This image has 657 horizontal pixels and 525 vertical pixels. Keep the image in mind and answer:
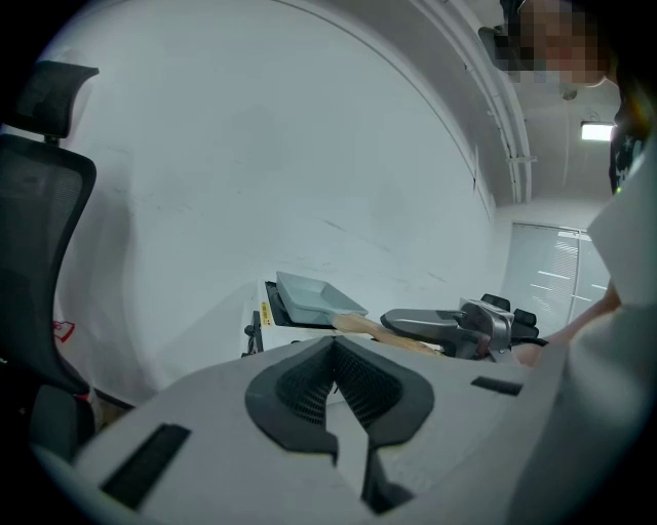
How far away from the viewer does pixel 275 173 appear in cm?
40.5

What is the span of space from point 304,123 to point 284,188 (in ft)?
0.793

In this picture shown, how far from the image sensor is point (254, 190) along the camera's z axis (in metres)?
0.388

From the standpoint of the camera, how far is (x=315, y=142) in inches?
17.10

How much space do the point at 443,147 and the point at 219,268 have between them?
1.420 meters

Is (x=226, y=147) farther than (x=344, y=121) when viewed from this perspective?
No

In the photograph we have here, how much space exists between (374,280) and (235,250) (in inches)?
20.71

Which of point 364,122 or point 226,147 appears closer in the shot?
point 226,147

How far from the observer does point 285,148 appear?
40.0 centimetres

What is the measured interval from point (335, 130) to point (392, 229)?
17.85 inches

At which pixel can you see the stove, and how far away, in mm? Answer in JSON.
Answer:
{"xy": [262, 318], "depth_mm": 220}

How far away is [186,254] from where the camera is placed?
33.4cm

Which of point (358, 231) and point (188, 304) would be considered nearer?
point (188, 304)

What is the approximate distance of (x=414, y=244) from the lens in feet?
2.392

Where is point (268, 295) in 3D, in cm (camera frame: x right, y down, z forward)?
(-13.1, 7.2, 31.5)

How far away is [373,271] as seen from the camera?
629 millimetres

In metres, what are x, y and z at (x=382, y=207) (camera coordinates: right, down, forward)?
(0.215, -0.223, 0.596)

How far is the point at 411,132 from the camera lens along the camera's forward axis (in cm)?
61.6
